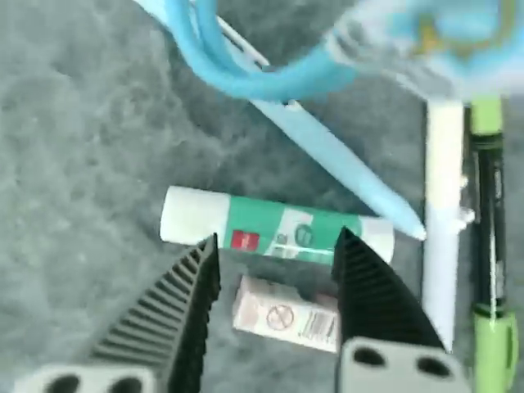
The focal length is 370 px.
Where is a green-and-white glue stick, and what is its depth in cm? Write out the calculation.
Pixel: (250, 225)
Endpoints: (162, 212), (393, 245)
Size in pixels = √((393 - 162)² + (245 - 212)²) = 233 px
Physical size ≈ 8.3 cm
Depth = focal length × physical size / size in pixels = 370 × 8.3 / 233 = 13.2 cm
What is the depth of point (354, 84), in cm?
13.7
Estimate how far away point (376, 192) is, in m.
0.14
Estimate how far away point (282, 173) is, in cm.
14.0
